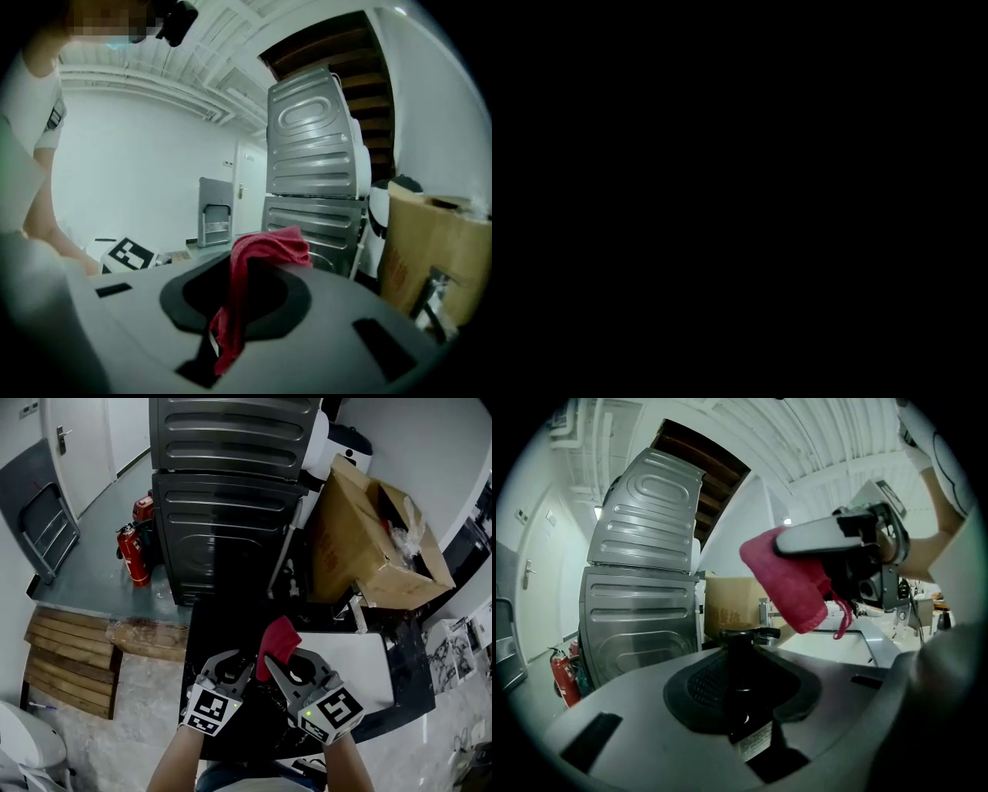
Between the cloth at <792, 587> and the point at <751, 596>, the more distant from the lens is the point at <751, 596>.
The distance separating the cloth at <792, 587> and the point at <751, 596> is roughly 18.3 inches.
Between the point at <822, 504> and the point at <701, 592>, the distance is 113.6 inches.
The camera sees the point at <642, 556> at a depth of 15.3 inches.
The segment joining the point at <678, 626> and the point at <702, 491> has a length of 69.4 inches.
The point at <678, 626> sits 19.0 inches from the camera.
